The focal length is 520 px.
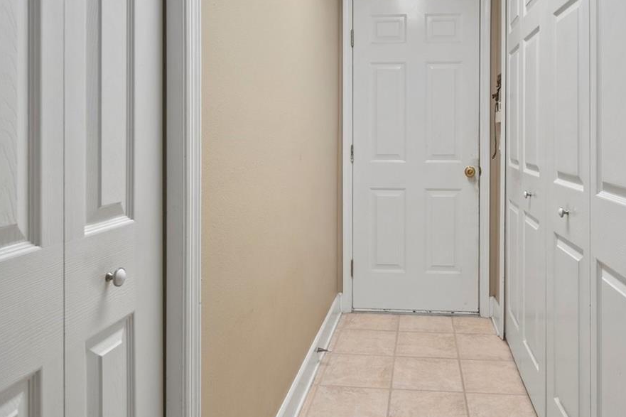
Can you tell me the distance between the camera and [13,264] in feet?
2.78

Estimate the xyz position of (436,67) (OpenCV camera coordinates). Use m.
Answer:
(0.83, -0.94, 3.31)

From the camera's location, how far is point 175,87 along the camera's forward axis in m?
1.23

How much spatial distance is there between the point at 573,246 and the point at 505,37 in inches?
65.0

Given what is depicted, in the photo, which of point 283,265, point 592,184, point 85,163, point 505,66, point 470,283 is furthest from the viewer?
point 470,283

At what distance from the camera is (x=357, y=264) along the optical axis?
362 centimetres

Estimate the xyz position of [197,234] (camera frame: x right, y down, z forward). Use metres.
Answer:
(-0.27, 0.06, 1.31)

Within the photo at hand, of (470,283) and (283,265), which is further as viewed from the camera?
(470,283)

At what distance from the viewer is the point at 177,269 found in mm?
1285

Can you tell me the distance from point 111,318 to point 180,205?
0.28 meters

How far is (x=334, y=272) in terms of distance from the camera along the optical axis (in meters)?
3.52

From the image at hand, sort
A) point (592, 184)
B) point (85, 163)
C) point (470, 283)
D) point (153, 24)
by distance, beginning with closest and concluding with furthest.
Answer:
point (85, 163) → point (153, 24) → point (592, 184) → point (470, 283)

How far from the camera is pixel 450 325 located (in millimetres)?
3343

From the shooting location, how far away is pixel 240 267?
166cm

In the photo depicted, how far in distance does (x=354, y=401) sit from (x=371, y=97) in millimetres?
1881

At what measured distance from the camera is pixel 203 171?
1351 mm

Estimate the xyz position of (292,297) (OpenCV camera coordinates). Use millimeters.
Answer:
(-73, 374, 2368)

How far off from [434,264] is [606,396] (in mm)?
2088

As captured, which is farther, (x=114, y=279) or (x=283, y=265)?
(x=283, y=265)

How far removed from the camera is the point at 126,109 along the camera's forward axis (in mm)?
1116

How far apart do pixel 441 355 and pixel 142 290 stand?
2082 millimetres

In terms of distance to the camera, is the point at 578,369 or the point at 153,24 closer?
the point at 153,24

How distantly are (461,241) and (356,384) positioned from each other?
1.30 meters
